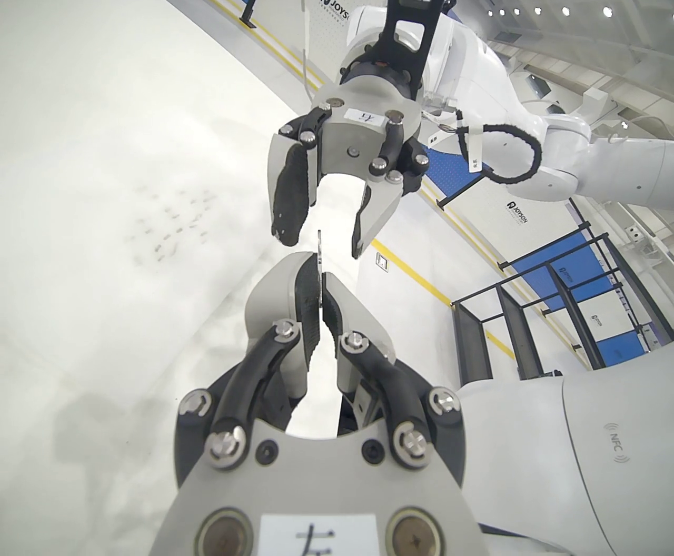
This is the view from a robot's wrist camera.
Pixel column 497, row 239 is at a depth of 346.9 cm.
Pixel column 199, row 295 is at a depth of 23.2 cm.
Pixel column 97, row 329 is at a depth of 17.3 cm.
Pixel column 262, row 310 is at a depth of 9.8 cm.
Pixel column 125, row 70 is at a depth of 28.1 cm.
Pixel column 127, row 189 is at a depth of 22.8 cm.
